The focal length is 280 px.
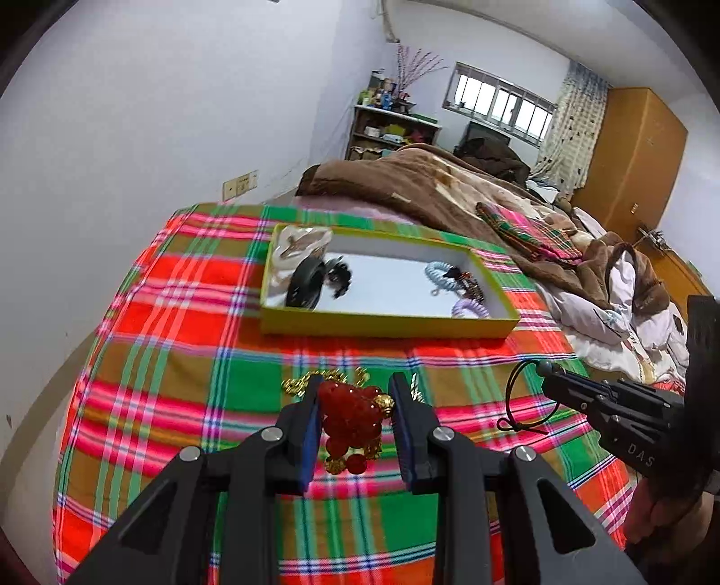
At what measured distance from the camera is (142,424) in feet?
0.475

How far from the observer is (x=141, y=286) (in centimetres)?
23.6

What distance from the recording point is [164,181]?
69.4 cm

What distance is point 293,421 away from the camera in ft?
0.282

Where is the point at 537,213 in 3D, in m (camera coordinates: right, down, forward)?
(1.076, -0.569, 1.304)

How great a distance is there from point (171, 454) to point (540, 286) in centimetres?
70.6

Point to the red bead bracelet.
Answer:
(353, 416)

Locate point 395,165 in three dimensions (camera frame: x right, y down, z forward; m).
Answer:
(0.111, -0.398, 0.689)

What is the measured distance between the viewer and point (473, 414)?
21.5 cm

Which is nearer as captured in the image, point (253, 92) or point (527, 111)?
point (253, 92)

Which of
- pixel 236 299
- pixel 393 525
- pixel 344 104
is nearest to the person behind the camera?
pixel 393 525

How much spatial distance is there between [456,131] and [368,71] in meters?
0.973

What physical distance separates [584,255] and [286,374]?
107.0 cm

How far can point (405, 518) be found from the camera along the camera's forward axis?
0.471 feet

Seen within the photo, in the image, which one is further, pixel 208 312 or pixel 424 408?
pixel 208 312

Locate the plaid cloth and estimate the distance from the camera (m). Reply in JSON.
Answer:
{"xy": [189, 360], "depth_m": 0.195}

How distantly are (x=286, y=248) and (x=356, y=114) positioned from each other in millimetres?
2282

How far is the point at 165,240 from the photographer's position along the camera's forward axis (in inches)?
11.81

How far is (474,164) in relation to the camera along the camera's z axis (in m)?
1.874

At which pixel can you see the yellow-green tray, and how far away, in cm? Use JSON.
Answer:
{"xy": [387, 324], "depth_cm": 24.5}
